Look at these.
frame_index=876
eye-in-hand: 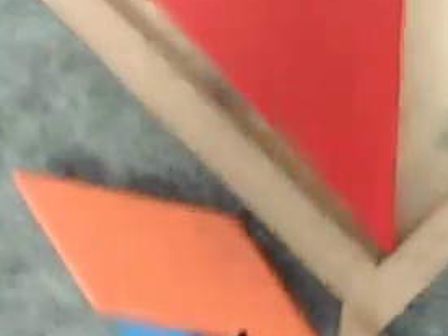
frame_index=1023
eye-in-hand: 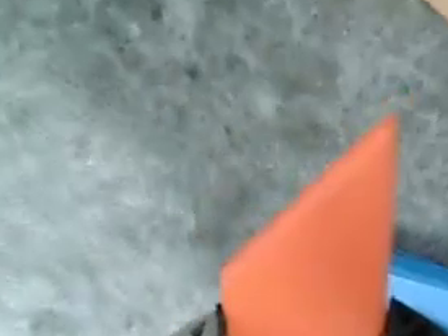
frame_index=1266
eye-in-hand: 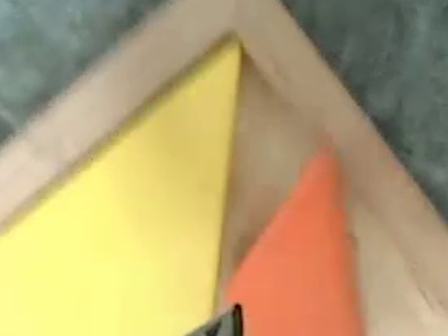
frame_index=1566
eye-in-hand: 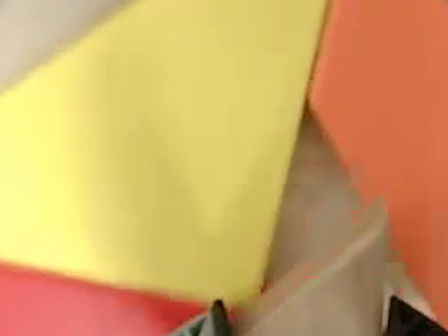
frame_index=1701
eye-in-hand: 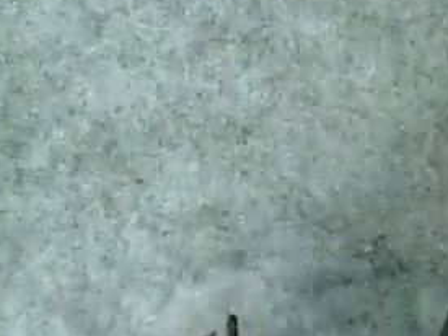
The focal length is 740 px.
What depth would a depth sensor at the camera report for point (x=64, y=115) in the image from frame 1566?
Estimated at 11.1 cm.
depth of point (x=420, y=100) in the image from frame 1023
It's roughly 14.2 cm from the lens.
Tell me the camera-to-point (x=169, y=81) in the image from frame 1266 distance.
13.2 cm, roughly.
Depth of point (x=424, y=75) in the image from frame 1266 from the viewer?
13.5 cm, roughly.
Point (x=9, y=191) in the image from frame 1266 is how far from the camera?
Looks like 14.0 cm.
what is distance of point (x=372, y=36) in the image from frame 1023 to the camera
It's about 13.8 cm away.
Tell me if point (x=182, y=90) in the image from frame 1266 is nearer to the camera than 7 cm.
no
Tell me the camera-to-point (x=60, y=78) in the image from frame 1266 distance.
Around 14.2 cm.
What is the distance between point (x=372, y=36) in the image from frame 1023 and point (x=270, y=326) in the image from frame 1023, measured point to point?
Around 5.7 cm, point to point.
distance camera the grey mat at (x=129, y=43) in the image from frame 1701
Roughly 19.9 cm from the viewpoint.
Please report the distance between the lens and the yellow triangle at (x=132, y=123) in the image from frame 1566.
11.0 cm from the camera.
